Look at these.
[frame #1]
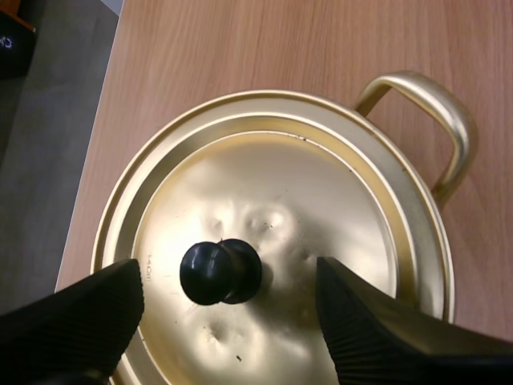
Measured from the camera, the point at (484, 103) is 18.3 centimetres away.
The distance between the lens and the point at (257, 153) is 15.5 centimetres.
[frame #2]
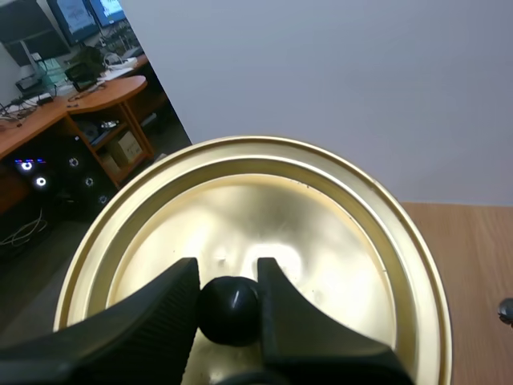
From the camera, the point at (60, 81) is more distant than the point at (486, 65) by 192.3 centimetres.
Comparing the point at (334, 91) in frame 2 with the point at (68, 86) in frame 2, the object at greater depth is the point at (68, 86) in frame 2.
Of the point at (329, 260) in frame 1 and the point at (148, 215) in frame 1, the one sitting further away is the point at (148, 215) in frame 1.
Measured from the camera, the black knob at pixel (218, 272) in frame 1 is 11.2 centimetres away.
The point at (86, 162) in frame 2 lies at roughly 196.6 centimetres from the camera.
